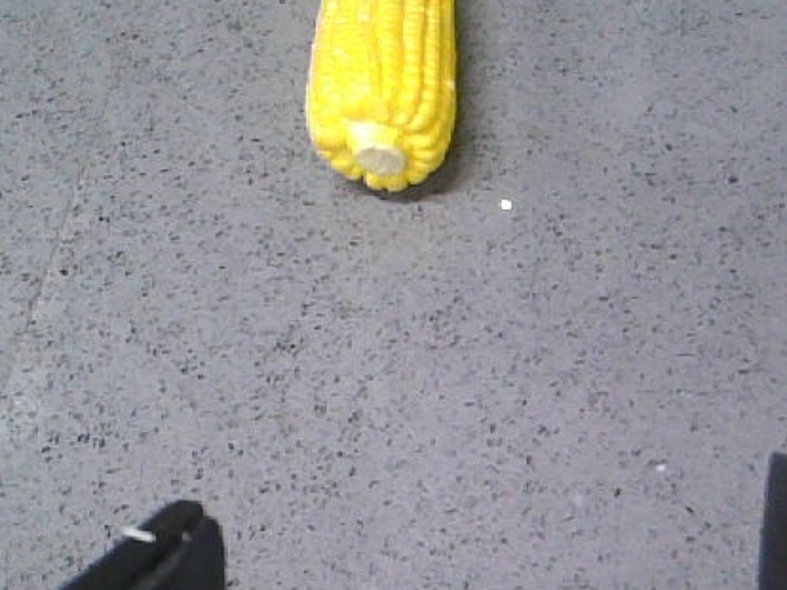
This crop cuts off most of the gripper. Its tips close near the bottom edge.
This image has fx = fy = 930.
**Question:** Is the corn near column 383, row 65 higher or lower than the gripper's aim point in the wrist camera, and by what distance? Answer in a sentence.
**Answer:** Go 0.04 m up.

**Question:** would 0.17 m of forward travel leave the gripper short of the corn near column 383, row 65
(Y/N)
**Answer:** Y

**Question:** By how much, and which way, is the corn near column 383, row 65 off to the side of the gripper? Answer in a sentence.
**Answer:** It comes to 0.04 m to the left.

